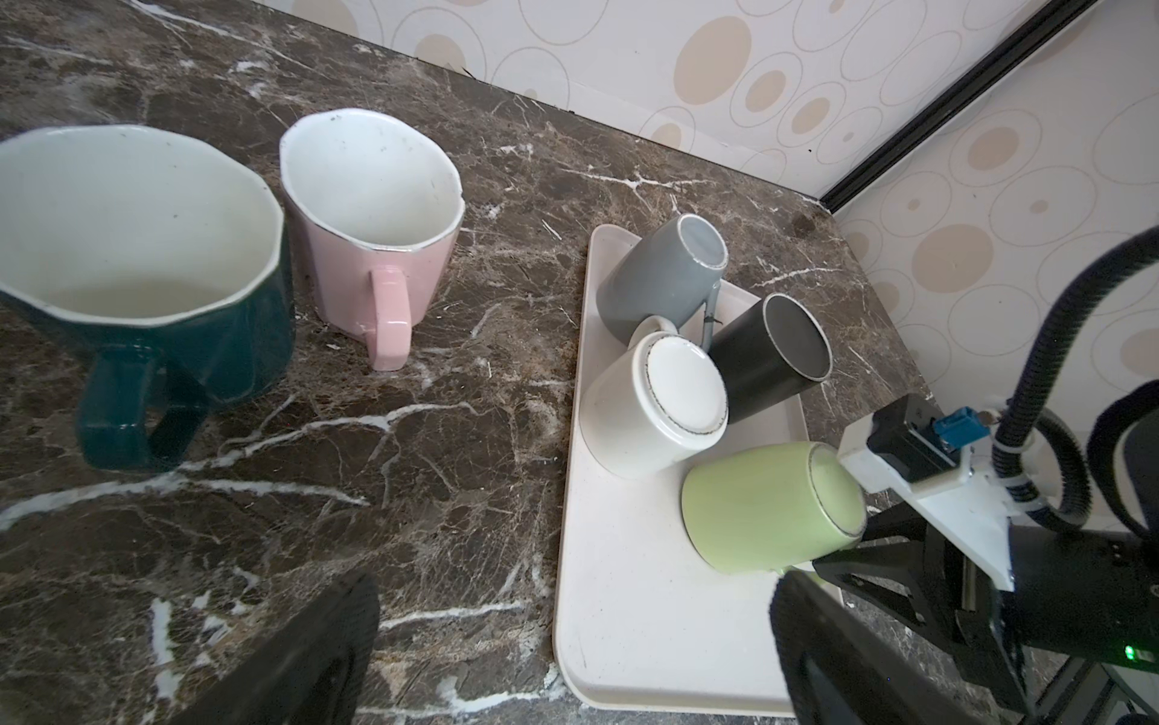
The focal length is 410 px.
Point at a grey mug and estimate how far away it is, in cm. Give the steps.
Pixel: (666, 278)
Endpoints: (612, 269), (718, 291)
Size in the image = sqrt((718 - 612)**2 + (291 - 269)**2) = 108 px
Actual size ~ 9.1 cm
Depth = focal length * actual size / size in the image = 410 * 9.1 / 108 = 34.5 cm
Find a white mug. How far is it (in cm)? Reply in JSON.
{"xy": [654, 406], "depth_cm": 25.6}
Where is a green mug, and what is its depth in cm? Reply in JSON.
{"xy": [774, 502], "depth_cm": 27.3}
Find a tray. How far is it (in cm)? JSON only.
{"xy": [661, 638], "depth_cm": 28.0}
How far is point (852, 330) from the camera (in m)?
0.607
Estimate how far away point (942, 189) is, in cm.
68.7
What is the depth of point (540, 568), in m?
0.266
